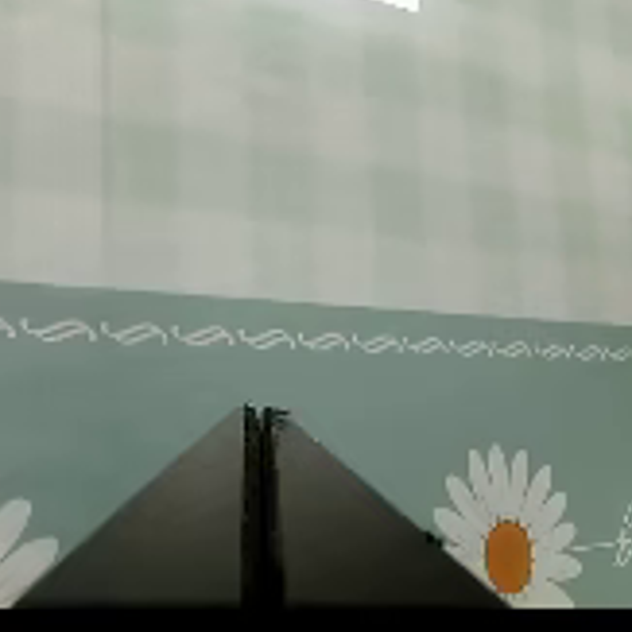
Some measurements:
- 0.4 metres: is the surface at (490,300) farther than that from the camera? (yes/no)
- yes
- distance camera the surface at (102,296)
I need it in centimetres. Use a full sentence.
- From the lens, the surface at (102,296) is about 38.8 centimetres away.
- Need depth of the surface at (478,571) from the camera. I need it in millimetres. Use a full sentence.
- The z-distance from the camera to the surface at (478,571) is 496 millimetres.
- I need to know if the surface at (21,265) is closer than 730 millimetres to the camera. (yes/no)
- yes
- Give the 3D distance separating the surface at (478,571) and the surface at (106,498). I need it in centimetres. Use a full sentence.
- The straight-line distance between the surface at (478,571) and the surface at (106,498) is 21.8 centimetres.
